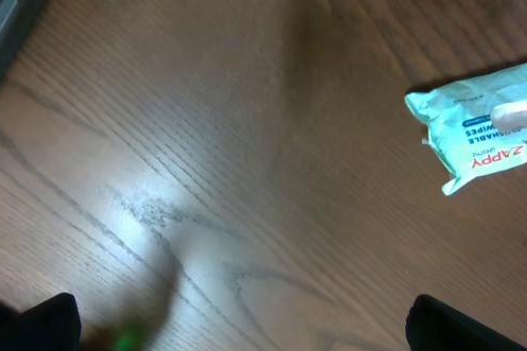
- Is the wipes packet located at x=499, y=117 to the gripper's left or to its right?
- Right
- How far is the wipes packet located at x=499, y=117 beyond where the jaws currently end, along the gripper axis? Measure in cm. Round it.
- 17 centimetres
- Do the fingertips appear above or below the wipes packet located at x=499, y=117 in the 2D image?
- Below
